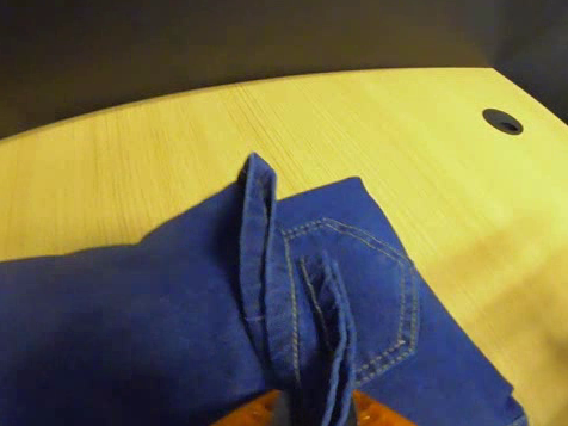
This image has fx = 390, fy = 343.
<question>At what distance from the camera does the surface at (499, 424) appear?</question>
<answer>I'd say 0.13m.</answer>
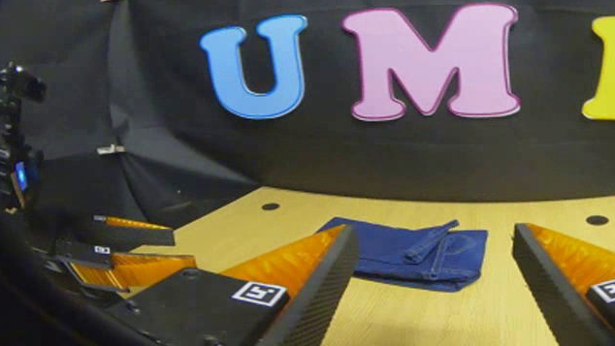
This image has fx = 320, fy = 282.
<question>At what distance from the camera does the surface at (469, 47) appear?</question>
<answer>I'd say 0.45m.</answer>
